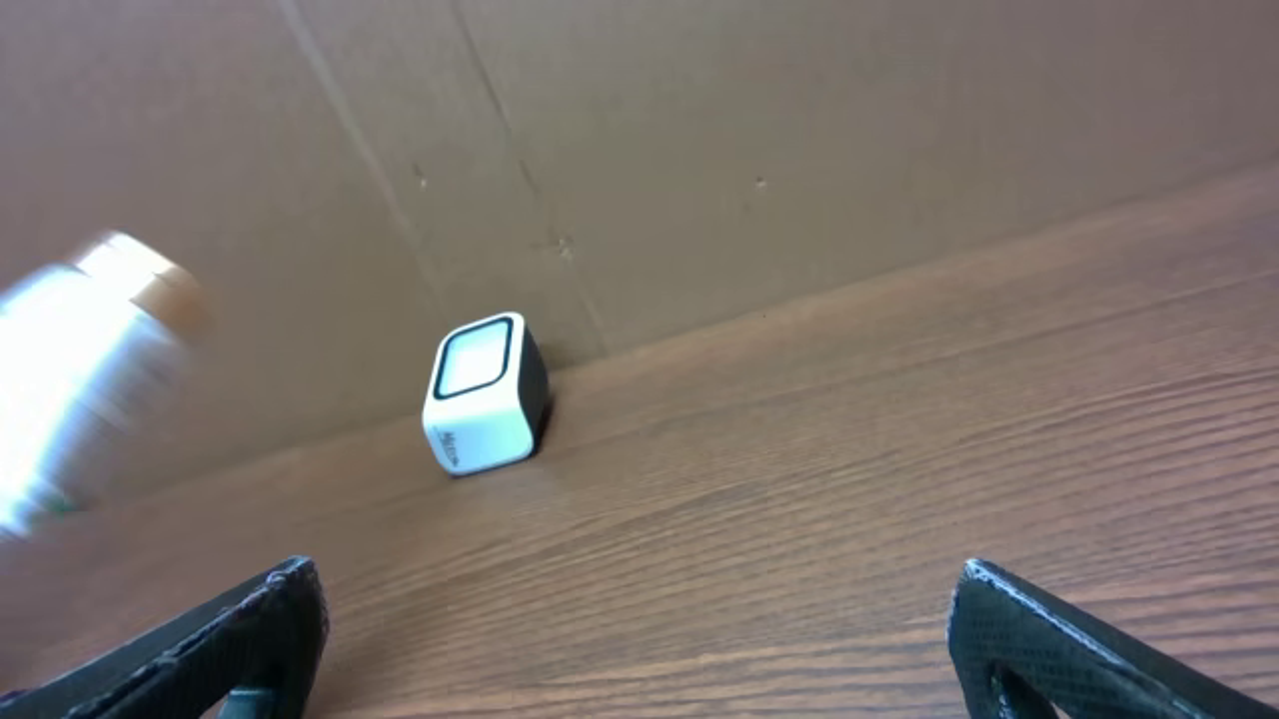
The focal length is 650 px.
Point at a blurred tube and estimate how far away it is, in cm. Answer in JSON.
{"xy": [90, 380], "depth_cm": 26.7}
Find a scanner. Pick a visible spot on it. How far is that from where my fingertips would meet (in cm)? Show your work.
Where the fingertips would meet: at (632, 594), depth ≈ 9.5 cm
Scanner: at (486, 392), depth ≈ 52.6 cm
Ahead = object depth − fingertip depth = 52.6 − 9.5 = 43.1 cm
Right of the fingertips ≈ -11.9 cm
Down from the fingertips ≈ -0.6 cm
Straight-line distance = √(ahead² + right² + down²) = √(43.1² + (-11.9)² + (-0.6)²) = 44.7 cm
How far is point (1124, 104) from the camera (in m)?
0.512
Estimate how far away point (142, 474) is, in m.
0.851
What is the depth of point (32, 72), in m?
0.610
